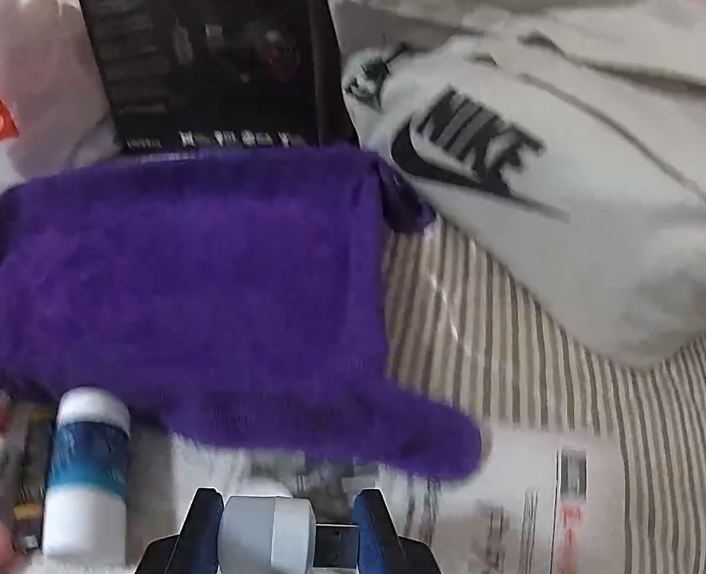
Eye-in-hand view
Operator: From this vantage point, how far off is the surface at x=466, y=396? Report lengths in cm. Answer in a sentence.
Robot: That's 21.8 cm.
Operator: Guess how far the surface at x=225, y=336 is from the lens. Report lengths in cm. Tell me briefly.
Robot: 23.8 cm from the camera.
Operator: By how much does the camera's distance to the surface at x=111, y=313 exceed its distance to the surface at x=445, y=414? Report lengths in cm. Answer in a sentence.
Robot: The gap is 7.5 cm.
